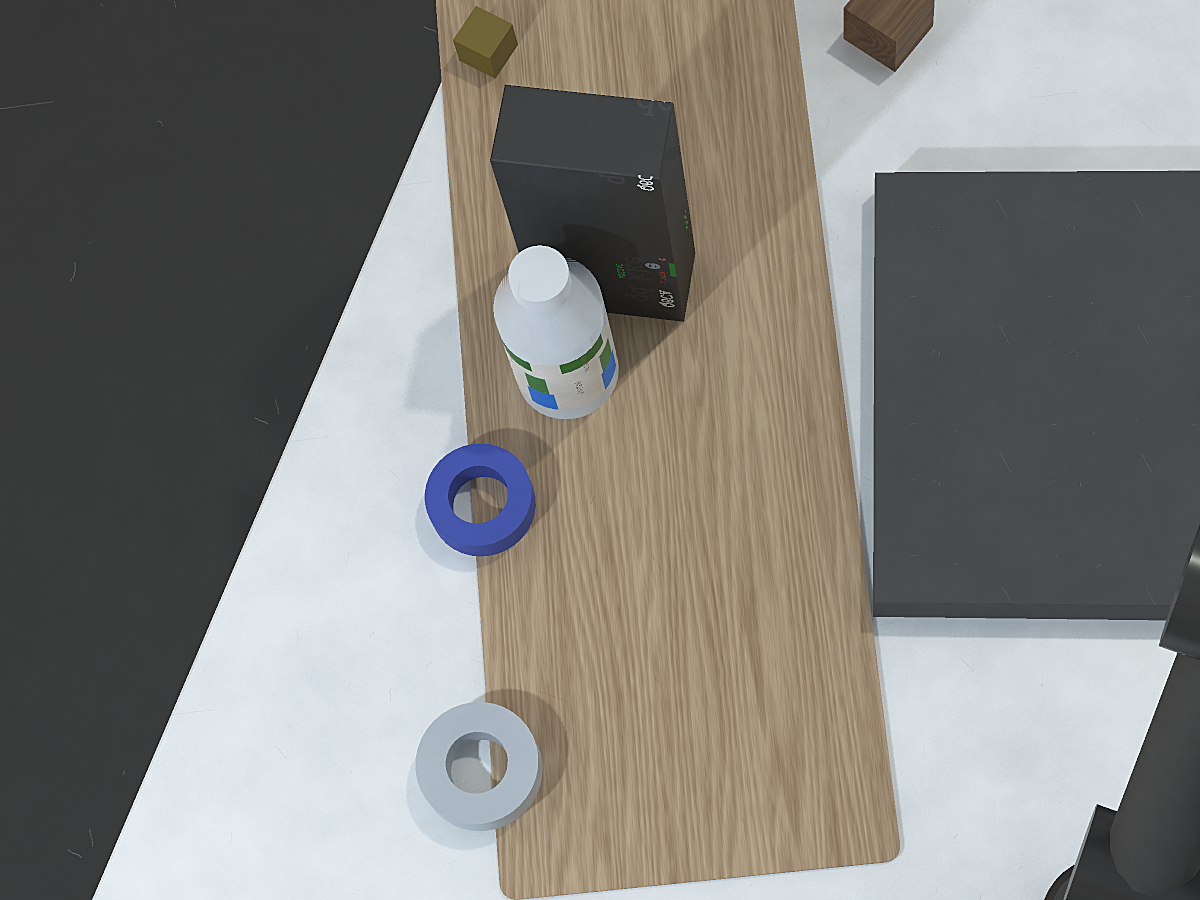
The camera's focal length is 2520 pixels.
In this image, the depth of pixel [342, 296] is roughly 7.2 ft.
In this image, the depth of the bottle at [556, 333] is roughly 4.1 ft.
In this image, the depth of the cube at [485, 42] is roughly 4.6 ft.
